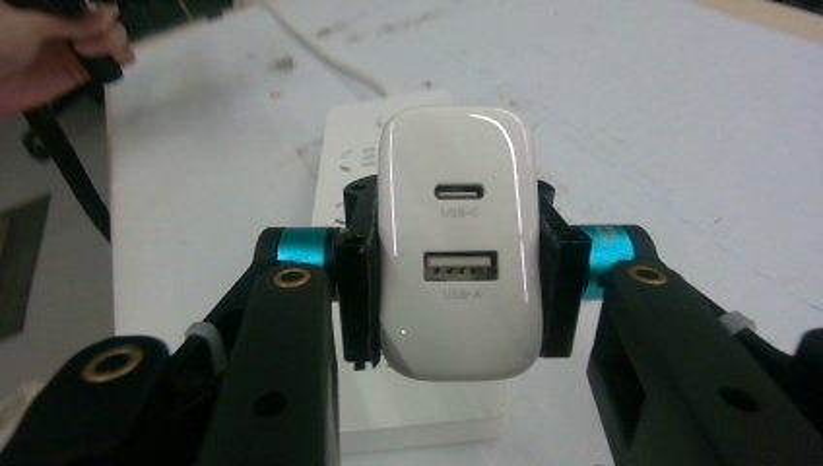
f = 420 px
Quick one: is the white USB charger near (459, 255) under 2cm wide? No.
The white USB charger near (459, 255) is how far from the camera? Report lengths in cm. 9.1cm.
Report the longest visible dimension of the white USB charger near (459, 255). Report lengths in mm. 61mm.
